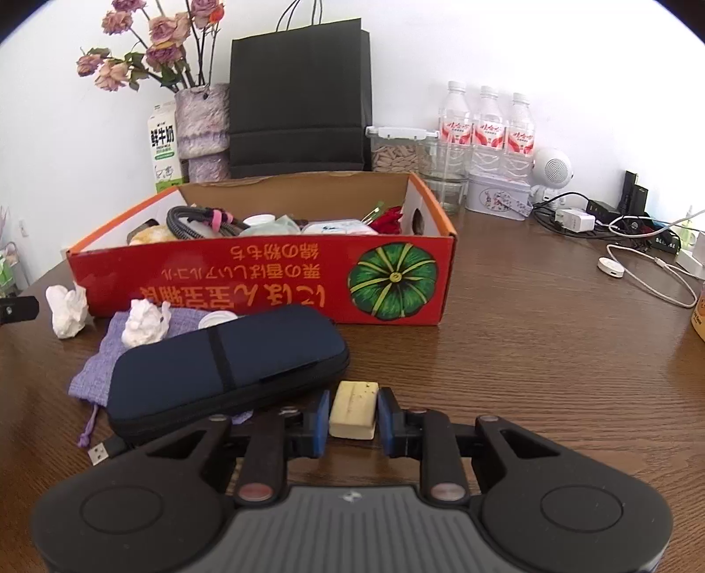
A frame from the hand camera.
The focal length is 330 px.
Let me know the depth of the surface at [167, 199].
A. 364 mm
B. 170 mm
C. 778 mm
A.
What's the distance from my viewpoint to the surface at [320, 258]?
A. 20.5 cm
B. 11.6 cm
A.
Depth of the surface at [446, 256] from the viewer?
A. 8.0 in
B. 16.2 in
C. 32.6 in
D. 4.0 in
A.
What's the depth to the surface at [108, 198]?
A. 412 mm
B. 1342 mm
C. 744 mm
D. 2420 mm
C.
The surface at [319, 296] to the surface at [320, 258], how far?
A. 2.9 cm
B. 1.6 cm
A.
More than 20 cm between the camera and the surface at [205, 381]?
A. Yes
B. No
B.
